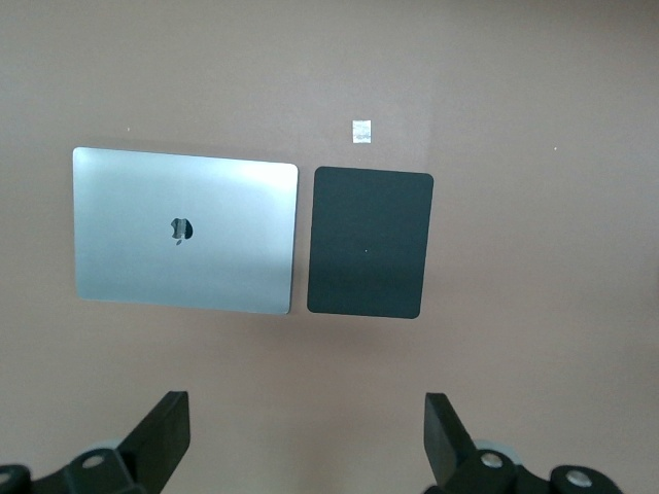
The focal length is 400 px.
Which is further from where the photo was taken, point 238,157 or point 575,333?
point 575,333

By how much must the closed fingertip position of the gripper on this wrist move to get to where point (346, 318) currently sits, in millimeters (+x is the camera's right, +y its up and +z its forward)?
(30, -35, 415)

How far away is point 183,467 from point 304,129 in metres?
0.55

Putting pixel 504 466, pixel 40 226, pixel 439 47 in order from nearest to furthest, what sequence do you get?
pixel 504 466 < pixel 439 47 < pixel 40 226

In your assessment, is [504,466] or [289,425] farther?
[289,425]

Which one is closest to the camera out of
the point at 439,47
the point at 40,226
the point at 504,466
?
the point at 504,466

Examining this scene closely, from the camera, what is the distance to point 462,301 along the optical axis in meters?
0.58

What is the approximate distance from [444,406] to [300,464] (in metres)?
0.56

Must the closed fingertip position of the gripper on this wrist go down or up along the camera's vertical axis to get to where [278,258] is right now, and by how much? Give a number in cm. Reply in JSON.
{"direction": "up", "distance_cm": 5.2}

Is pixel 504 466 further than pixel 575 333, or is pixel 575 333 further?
pixel 575 333

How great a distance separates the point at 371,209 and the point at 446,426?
44.7 cm

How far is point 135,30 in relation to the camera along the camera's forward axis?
51.7cm

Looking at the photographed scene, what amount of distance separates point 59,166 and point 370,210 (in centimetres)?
43.2

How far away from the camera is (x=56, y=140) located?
538 millimetres

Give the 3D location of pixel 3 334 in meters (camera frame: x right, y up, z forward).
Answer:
(-0.485, -0.123, 0.583)

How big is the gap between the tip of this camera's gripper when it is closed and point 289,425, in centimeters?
49.0

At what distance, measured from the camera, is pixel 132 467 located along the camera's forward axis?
11.2cm

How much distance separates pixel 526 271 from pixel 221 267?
1.418 ft

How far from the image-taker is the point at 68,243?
56.1cm

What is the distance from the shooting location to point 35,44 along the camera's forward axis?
0.52 meters

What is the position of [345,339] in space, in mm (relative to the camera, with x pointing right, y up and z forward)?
(19, -128, 584)

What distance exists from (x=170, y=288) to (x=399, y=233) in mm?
331

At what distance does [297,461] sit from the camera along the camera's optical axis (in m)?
0.62

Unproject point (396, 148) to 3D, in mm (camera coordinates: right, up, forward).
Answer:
(87, 140, 541)

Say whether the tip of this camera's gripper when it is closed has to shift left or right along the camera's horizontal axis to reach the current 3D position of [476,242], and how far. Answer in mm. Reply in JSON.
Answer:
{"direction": "right", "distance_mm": 213}

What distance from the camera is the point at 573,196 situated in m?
0.55

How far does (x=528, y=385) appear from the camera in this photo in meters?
0.60
